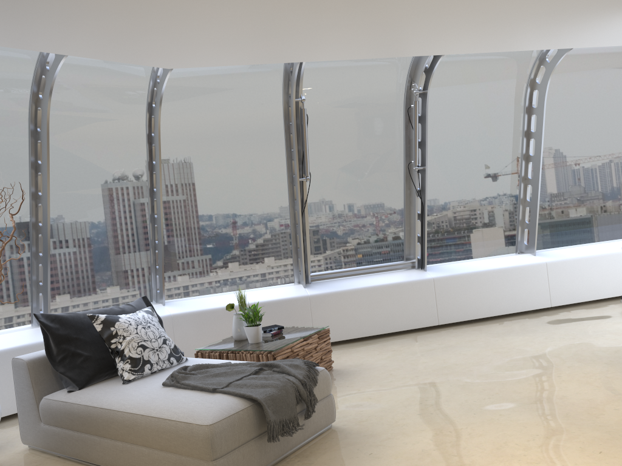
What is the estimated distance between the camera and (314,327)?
5.25 metres

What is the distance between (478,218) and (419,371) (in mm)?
2891

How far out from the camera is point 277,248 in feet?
21.4

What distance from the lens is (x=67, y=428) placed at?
361 centimetres

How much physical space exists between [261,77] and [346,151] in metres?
1.33

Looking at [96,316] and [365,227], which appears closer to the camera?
[96,316]

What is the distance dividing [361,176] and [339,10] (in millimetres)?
2865

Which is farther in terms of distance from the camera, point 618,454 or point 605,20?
point 605,20

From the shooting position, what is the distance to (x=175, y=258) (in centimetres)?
626

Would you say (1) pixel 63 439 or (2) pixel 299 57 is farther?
(2) pixel 299 57

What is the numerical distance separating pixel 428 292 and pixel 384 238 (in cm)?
87

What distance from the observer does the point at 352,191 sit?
6.54 meters

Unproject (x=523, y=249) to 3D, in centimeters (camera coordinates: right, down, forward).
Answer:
(285, 22, 722)

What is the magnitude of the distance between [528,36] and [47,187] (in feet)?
15.2

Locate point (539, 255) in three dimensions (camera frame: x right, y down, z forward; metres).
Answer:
(2.98, 0.29, 7.03)

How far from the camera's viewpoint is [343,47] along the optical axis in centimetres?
463

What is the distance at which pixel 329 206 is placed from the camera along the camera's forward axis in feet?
21.4

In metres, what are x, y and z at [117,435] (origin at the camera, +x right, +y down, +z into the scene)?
(-1.17, 1.23, 3.26)

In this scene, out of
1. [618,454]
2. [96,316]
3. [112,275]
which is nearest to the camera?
[618,454]

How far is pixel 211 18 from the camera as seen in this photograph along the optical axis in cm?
372

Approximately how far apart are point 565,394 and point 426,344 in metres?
2.06

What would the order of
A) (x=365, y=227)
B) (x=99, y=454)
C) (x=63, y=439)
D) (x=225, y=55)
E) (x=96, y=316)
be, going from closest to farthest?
(x=99, y=454) < (x=63, y=439) < (x=96, y=316) < (x=225, y=55) < (x=365, y=227)

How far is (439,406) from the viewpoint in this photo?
387 cm
